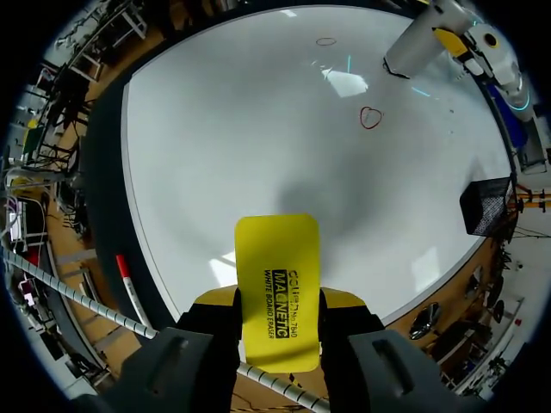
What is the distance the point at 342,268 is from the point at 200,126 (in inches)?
9.48

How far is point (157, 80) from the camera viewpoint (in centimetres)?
19.8

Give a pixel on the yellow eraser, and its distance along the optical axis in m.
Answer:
(277, 259), 0.095 m

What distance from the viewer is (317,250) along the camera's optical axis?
0.318 feet

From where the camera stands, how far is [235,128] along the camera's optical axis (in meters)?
0.193

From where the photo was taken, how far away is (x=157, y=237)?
0.647ft

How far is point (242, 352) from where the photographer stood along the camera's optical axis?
184 millimetres

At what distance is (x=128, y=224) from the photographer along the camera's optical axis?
0.204 meters

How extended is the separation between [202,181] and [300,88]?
16.5 centimetres

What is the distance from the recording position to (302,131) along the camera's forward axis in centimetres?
19.0

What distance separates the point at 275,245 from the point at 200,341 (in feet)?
0.204

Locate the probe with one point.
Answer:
(412,44)

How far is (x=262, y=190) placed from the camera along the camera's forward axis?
0.629 feet

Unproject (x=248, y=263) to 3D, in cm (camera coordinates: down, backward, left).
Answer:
(2.9, -9.4, 1.7)

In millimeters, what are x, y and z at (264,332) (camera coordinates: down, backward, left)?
(69, -85, 9)

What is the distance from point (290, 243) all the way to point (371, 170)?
14.8cm
